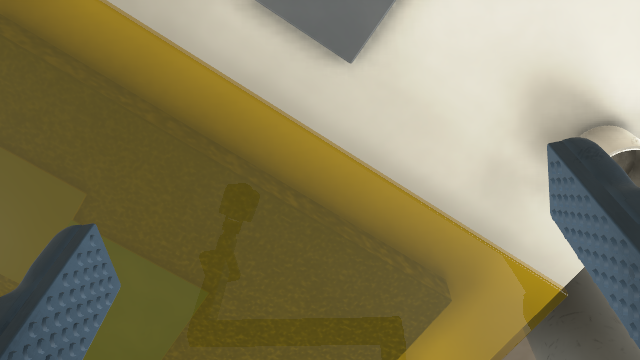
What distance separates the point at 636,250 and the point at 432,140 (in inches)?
17.16

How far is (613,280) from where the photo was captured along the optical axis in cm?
11.2

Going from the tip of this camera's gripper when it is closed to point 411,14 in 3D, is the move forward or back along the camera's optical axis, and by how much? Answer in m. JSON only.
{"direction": "forward", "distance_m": 0.334}

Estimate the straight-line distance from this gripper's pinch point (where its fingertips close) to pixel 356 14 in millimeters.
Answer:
346

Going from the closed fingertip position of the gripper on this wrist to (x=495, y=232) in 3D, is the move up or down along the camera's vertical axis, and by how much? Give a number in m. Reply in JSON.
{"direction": "down", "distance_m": 0.039}

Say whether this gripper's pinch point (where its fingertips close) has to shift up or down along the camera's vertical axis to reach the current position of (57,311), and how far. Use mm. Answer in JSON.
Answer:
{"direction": "down", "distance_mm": 18}

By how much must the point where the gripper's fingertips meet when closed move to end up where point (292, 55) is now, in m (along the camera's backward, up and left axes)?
(-0.349, 0.111, 0.023)

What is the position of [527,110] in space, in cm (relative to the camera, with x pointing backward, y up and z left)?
(-51.8, 5.9, -17.5)

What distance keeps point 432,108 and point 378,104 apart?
0.046 metres

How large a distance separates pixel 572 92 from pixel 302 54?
0.744 ft

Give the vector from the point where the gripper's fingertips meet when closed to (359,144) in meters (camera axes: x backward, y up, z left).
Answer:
(-0.382, 0.040, -0.034)

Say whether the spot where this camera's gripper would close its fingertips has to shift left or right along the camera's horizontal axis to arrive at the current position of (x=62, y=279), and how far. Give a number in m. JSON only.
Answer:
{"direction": "left", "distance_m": 0.056}

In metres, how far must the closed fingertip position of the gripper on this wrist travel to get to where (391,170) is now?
0.398

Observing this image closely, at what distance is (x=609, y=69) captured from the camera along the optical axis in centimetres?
50.2

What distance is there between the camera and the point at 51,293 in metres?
0.129

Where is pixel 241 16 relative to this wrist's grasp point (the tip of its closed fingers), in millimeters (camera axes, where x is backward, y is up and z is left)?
(-337, 140, 63)

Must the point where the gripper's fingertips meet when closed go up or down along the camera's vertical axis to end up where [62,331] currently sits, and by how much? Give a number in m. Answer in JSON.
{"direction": "down", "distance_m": 0.023}

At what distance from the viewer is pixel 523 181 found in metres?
0.547

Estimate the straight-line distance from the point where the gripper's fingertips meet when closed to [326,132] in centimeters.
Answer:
38.1

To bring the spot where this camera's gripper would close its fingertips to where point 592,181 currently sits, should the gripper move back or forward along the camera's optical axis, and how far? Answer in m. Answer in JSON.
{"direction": "back", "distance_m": 0.030}
